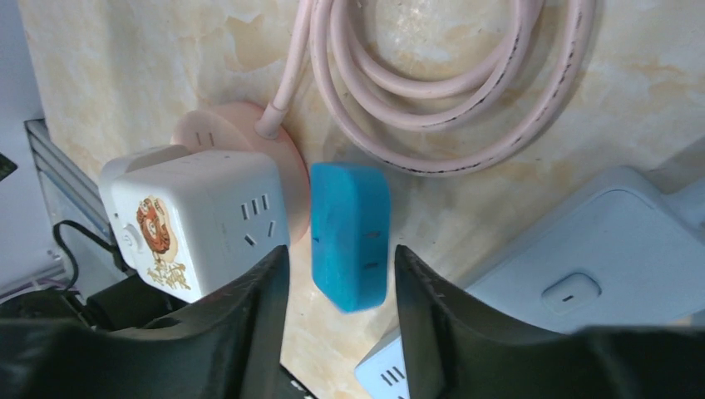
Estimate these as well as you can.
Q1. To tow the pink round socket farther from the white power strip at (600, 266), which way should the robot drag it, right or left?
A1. left

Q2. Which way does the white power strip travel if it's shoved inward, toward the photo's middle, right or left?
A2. left

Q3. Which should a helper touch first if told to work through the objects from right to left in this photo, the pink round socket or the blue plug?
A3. the blue plug

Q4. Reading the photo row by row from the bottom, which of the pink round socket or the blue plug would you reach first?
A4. the blue plug

